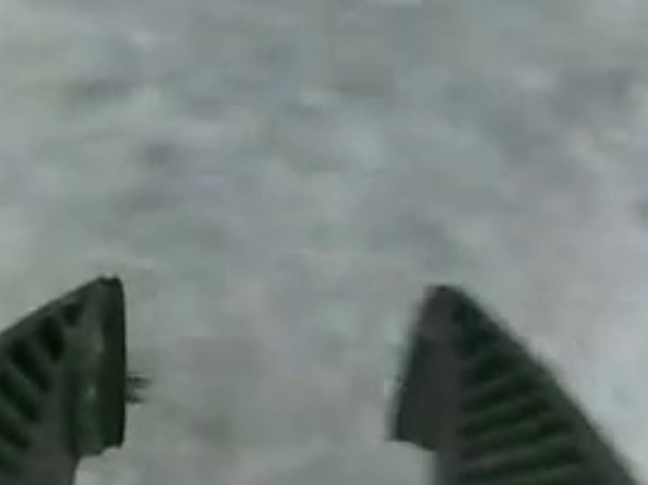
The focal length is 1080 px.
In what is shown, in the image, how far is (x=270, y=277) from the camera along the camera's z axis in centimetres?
22.2

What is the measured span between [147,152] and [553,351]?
9.5cm

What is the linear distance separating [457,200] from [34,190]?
3.35 inches

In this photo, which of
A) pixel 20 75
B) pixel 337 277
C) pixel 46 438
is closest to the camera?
pixel 46 438

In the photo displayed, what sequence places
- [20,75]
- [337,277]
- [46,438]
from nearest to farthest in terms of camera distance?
[46,438], [20,75], [337,277]

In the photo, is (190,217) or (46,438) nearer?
(46,438)

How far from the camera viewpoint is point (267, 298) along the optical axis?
224mm

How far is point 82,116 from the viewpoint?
0.680 feet

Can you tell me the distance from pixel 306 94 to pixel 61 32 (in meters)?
0.049

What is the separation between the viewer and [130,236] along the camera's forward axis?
0.216 m

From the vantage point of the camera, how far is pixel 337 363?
230mm

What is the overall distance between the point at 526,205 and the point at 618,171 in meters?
0.019

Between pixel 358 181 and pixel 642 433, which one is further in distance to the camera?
pixel 642 433

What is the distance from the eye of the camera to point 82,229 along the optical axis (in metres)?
0.214

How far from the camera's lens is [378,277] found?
22.6cm

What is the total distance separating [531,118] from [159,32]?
7.6cm

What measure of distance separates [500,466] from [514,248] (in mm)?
128

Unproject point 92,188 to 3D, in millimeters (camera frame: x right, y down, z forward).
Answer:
(-46, -11, 212)

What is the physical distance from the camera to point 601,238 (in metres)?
0.230

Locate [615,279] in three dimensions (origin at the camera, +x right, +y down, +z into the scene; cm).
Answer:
(6.0, 0.7, 23.3)

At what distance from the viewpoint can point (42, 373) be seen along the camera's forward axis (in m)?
0.110

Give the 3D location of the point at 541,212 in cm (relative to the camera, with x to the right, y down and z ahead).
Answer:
(4.4, -0.6, 22.6)

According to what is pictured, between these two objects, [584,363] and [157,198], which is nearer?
[157,198]
